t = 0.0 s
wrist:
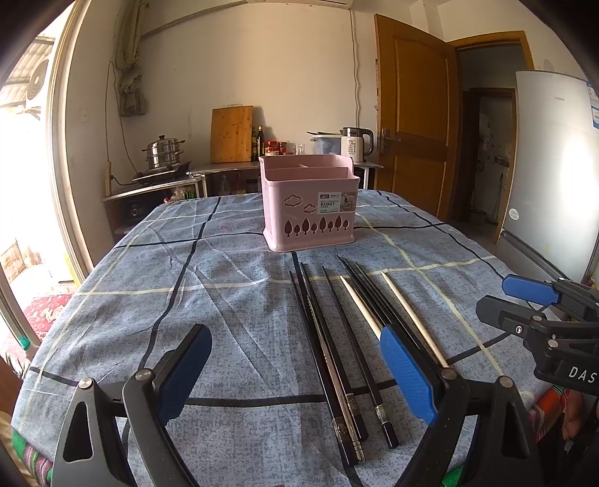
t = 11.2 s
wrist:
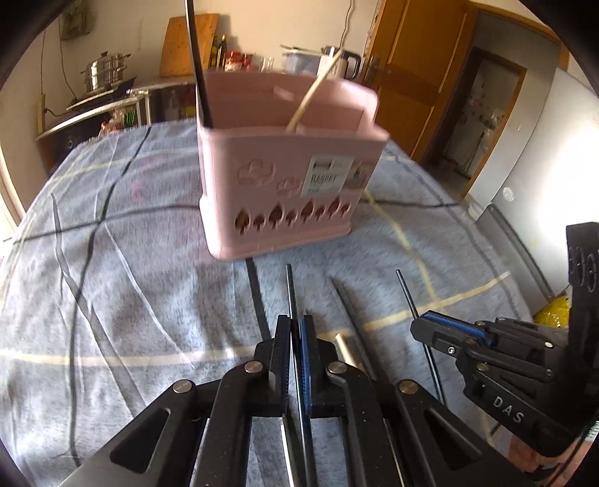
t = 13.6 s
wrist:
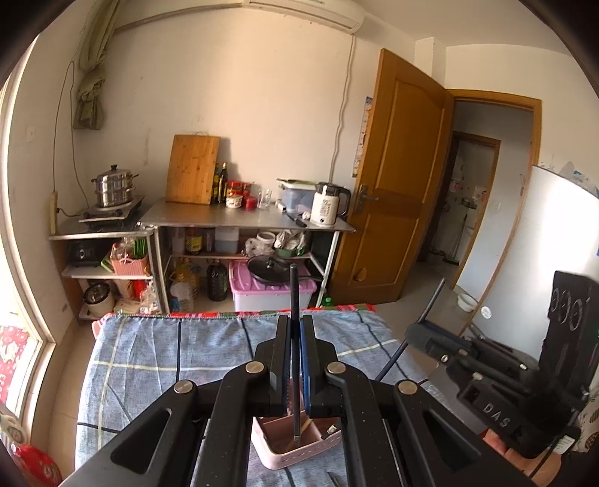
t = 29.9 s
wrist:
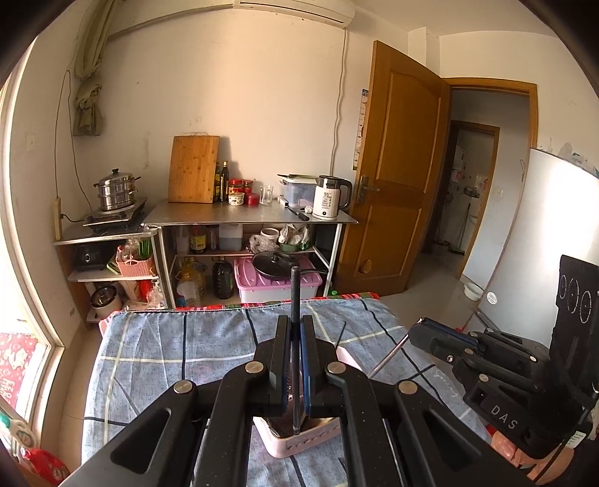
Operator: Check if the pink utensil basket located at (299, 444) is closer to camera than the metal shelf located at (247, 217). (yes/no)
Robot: yes
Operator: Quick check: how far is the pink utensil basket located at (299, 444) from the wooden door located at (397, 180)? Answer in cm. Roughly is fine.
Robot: 156 centimeters
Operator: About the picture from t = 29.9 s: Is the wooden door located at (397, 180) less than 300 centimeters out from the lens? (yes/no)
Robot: yes
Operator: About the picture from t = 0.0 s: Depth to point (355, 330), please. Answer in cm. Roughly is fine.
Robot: 21 centimeters
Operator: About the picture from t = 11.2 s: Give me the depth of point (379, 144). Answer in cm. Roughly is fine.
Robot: 16 centimeters
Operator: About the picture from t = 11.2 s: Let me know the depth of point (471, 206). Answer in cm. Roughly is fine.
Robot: 194 centimeters
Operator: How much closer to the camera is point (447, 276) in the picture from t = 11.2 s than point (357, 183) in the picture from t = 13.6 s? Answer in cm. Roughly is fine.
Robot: 112 centimeters
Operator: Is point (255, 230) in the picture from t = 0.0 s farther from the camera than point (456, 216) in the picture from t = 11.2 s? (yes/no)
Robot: yes
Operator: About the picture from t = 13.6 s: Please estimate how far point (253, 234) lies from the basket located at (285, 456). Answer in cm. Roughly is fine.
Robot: 149 centimeters
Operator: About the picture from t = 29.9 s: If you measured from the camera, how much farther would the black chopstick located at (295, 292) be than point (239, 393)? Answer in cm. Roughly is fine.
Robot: 7 centimeters
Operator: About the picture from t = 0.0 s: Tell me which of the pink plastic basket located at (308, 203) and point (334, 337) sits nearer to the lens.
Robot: point (334, 337)
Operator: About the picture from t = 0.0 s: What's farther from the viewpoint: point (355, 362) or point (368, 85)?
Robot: point (368, 85)
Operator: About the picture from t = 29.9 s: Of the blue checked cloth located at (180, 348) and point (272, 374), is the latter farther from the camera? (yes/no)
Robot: no
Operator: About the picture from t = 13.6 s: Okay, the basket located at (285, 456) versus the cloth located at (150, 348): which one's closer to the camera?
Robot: the basket
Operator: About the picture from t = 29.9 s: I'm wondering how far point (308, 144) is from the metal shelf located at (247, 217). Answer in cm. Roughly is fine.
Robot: 73 centimeters
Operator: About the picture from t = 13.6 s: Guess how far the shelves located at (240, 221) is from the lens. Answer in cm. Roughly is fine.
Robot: 117 centimeters
